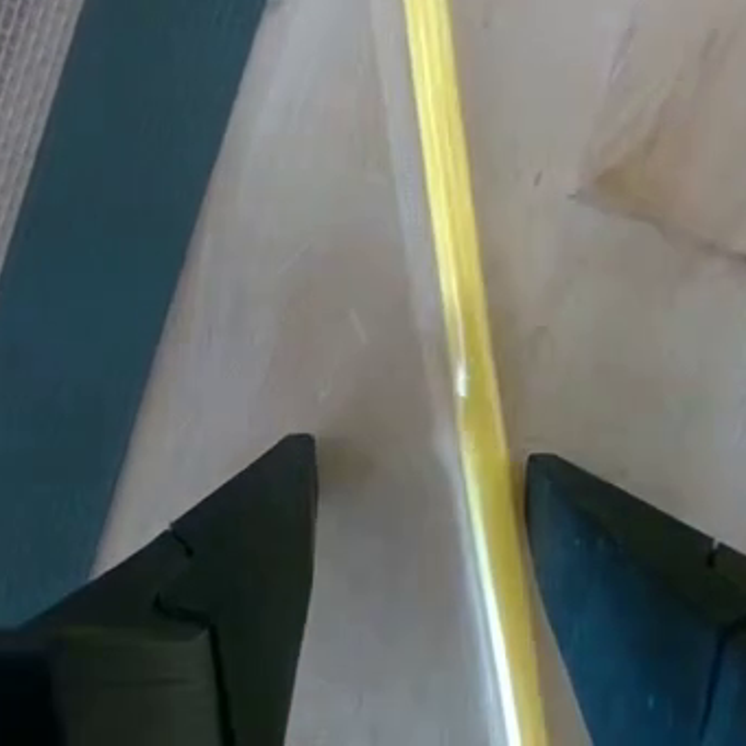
Query: Is 47 millimetres more than the distance from the fingertips to the stick at (456, 307)?
Result: Yes
